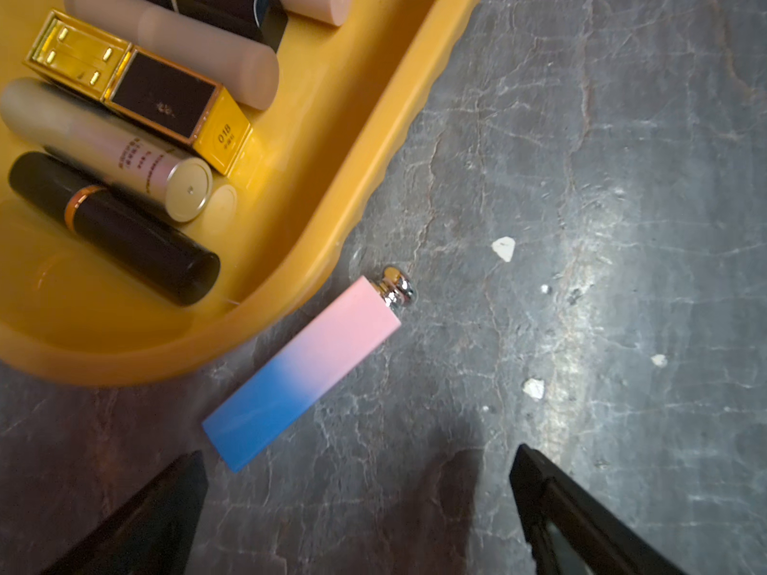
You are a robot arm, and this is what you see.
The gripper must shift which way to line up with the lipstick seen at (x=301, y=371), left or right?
Left.
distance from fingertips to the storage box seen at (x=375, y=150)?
8.2 cm.
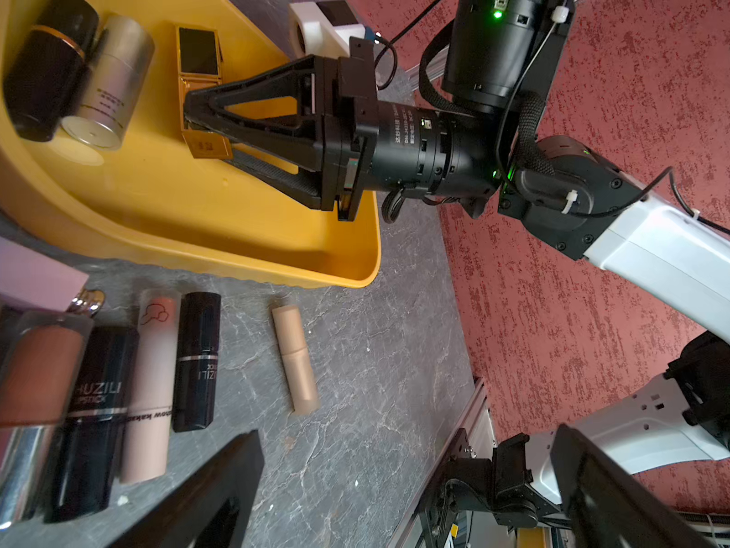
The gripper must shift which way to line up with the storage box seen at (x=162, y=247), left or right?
Left.
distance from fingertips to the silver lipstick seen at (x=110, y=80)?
22.9 cm.
